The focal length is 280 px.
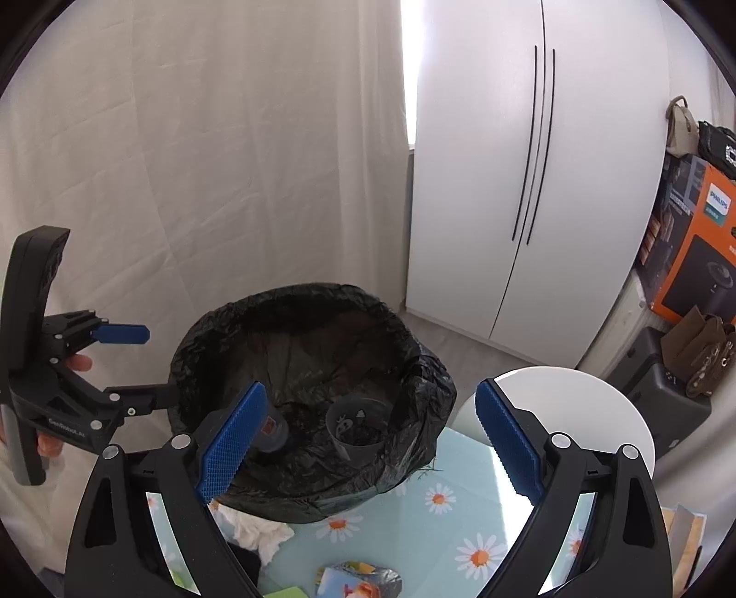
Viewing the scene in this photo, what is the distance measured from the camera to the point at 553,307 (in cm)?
103.9

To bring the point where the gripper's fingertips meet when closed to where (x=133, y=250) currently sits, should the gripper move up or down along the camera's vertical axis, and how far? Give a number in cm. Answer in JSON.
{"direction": "up", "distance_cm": 13.4}

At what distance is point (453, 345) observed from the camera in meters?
1.421

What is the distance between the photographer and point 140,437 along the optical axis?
45.8 cm

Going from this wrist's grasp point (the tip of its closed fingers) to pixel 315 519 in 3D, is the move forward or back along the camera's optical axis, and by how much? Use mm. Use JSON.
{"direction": "forward", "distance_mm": 50}

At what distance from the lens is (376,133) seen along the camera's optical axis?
808 millimetres

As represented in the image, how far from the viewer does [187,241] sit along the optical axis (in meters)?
0.462

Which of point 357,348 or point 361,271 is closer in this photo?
point 357,348

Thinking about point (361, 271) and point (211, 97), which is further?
point (361, 271)

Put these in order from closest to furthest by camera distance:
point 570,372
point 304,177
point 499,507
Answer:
point 499,507 < point 570,372 < point 304,177

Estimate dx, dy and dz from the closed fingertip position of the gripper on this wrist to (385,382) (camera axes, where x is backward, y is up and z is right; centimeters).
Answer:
(-18.7, -5.1, 2.0)

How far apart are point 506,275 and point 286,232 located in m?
0.911

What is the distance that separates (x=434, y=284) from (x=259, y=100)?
44.60 inches

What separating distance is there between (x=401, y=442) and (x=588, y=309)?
47.12 inches

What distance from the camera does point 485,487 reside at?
0.935 feet

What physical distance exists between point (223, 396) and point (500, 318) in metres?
1.252

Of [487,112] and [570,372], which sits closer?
[570,372]

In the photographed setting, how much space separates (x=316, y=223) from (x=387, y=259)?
0.519 meters

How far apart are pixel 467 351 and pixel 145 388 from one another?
1.435 metres

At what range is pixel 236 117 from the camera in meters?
0.429

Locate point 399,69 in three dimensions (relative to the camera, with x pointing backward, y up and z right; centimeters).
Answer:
(-75.3, 85.8, 12.0)

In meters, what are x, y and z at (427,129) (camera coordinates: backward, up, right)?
(-0.940, 0.697, 0.240)

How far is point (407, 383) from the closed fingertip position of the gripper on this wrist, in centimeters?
8.3

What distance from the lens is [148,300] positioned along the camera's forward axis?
0.424 m

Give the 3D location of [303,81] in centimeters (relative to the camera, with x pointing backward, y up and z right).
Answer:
(-50.3, 53.4, -15.0)

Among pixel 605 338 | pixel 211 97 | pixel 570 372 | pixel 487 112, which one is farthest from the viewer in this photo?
pixel 605 338

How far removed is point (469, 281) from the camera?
1.242 meters
